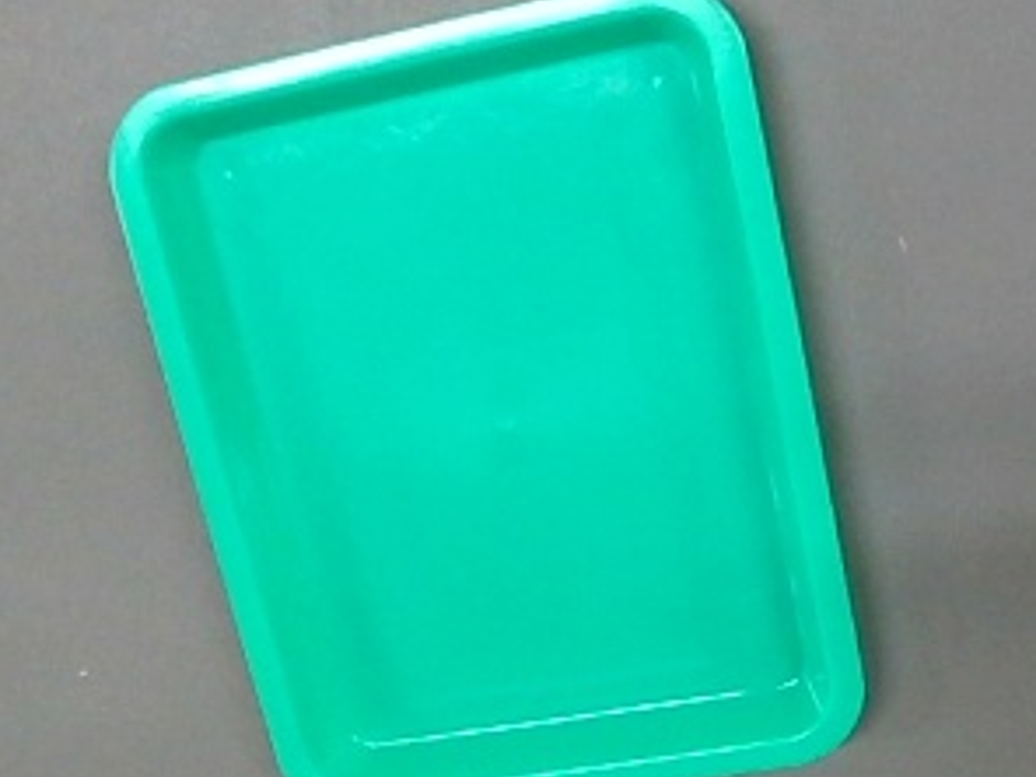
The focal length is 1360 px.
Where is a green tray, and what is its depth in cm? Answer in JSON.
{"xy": [467, 271], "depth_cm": 57.4}
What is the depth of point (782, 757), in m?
0.581
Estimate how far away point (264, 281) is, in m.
0.585
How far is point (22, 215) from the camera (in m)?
0.591
